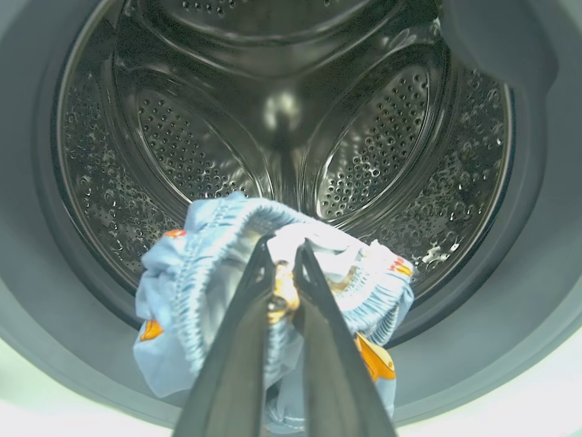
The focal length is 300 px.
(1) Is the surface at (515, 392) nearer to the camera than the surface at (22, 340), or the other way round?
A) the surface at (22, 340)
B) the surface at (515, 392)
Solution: A
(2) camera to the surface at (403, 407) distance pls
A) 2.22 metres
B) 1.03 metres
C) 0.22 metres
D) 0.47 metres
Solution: C
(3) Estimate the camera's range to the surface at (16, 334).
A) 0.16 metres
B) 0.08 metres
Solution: A
